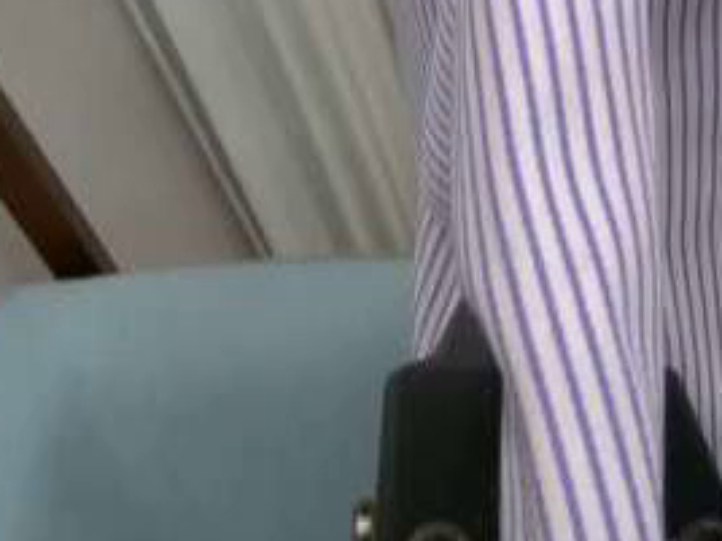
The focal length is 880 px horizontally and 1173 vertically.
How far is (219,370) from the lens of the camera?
709 mm

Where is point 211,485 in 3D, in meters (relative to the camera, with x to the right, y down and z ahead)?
(-0.126, 0.139, 0.750)

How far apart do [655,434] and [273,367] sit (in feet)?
2.046

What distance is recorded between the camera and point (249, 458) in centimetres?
75.9

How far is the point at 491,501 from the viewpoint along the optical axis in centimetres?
10.6

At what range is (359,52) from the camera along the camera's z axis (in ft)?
4.139

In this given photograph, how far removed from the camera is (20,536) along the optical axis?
0.617 metres

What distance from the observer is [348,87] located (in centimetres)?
128.3

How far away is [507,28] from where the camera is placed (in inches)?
4.44

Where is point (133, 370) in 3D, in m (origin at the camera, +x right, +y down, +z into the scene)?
(-0.178, 0.061, 0.704)

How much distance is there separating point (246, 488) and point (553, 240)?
695mm

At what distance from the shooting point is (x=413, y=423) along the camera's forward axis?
11.1 centimetres

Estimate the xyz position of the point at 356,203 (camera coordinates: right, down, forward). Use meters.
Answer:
(-0.002, -0.077, 1.380)

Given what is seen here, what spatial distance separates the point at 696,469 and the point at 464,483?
0.030 metres

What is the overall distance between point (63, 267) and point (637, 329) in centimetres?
72.1

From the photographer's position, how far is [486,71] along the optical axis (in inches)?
4.51
